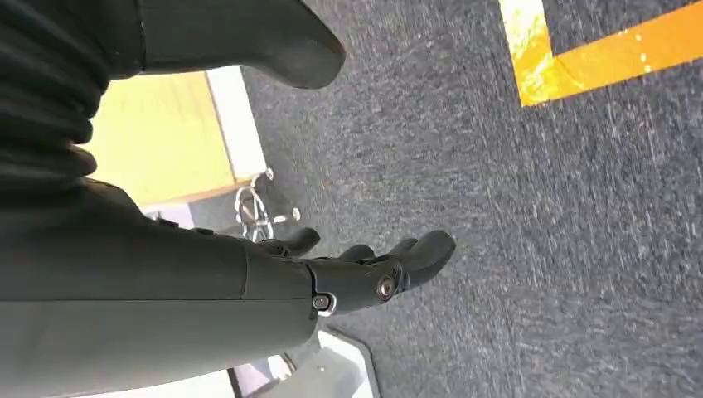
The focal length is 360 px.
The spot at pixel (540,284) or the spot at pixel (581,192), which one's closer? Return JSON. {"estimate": "spot at pixel (581,192)"}
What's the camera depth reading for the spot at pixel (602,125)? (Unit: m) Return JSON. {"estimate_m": 0.491}
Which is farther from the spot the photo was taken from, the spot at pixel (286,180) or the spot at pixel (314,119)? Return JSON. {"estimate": "spot at pixel (286,180)"}
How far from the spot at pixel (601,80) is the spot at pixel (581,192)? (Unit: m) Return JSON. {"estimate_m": 0.160}
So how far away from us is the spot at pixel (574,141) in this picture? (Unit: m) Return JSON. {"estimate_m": 0.524}
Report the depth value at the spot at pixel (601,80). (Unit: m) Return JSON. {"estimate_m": 0.478}
